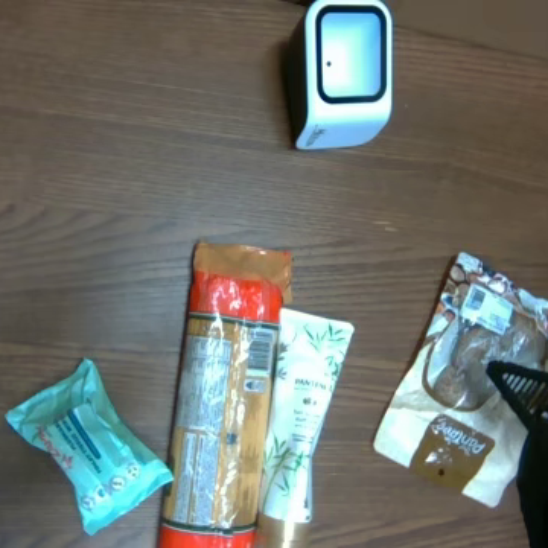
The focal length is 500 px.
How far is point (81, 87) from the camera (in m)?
0.474
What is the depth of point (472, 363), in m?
0.535
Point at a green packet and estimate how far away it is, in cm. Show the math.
Location: (67, 423)
Endpoints: (47, 388), (132, 507)
Size in pixels = sqrt((132 - 47)**2 + (507 - 388)**2) = 146 px
Actual size ~ 12.5 cm
Depth = focal length * actual size / size in pixels = 500 * 12.5 / 146 = 42.8 cm
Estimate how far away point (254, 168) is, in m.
0.507
